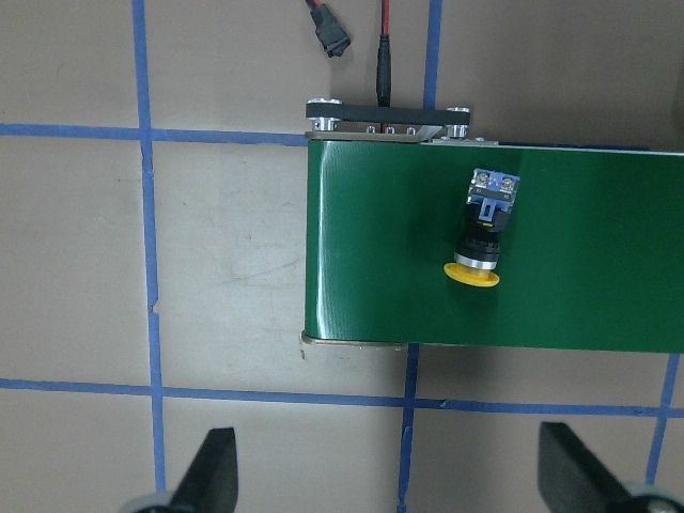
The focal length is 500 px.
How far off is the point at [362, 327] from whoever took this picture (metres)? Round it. About 0.38 m
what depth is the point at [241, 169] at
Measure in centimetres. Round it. About 43 cm
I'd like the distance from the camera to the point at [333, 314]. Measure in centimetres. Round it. About 37 cm
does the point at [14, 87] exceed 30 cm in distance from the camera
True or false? True
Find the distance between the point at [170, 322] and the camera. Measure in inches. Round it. About 18 in
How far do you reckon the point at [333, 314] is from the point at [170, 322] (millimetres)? About 175 mm
